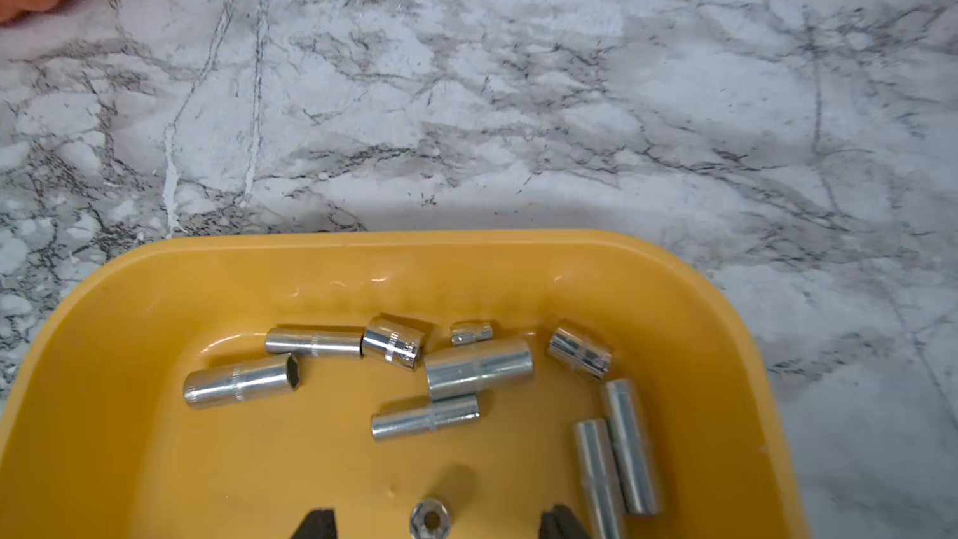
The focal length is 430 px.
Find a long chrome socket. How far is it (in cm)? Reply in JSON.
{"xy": [263, 378], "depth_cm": 19.1}
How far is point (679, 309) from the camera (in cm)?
15.0
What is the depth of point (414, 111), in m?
0.259
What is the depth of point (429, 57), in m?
0.273
